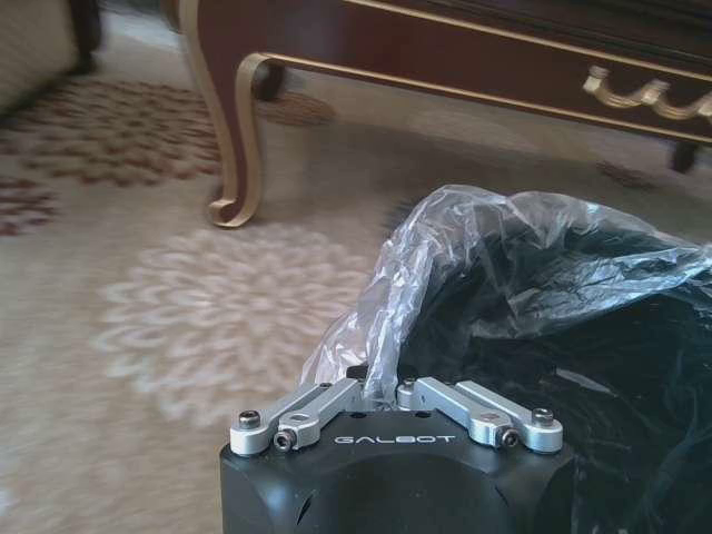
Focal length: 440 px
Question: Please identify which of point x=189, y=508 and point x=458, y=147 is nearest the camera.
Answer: Point x=189, y=508.

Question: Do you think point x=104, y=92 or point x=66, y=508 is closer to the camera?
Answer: Point x=66, y=508.

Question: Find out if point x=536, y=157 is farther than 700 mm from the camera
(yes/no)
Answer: Yes.

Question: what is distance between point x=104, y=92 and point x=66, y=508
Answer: Approx. 1094 mm.

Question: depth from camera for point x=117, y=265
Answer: Approx. 688 mm.

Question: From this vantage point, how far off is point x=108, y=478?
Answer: Approx. 452 mm.

